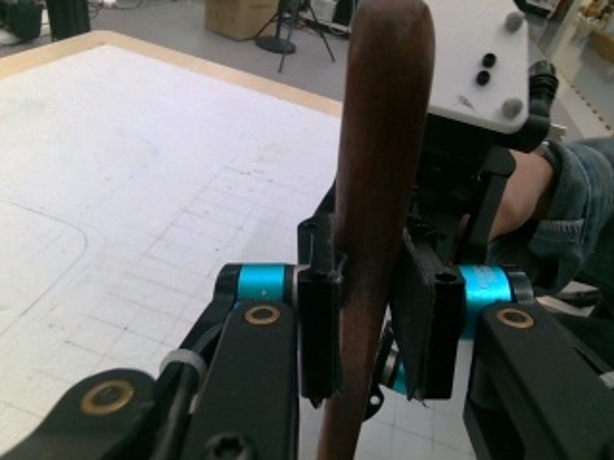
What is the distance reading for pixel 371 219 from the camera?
0.08 metres

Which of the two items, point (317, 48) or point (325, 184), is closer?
point (325, 184)

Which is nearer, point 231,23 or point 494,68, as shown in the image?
point 494,68

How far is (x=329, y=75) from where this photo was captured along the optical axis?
2.58 m

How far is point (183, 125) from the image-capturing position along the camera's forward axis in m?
0.45

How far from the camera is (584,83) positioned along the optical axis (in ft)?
11.49

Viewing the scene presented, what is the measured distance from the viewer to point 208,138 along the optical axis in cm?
44.0

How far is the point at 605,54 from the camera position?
4182mm

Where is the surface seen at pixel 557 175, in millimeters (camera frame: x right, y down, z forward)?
(155, -34, 250)

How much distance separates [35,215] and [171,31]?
2675 millimetres

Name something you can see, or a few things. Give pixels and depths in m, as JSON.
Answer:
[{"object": "handle", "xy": [377, 192], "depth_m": 0.079}]

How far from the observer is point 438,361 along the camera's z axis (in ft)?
0.26

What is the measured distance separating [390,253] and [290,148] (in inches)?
15.22

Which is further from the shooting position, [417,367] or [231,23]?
[231,23]

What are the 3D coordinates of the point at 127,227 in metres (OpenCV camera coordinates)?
(-0.134, -0.002, 0.315)

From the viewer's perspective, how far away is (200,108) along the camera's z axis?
49.0 cm

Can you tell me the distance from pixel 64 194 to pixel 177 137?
13.3cm

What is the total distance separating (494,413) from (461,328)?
0.051ft
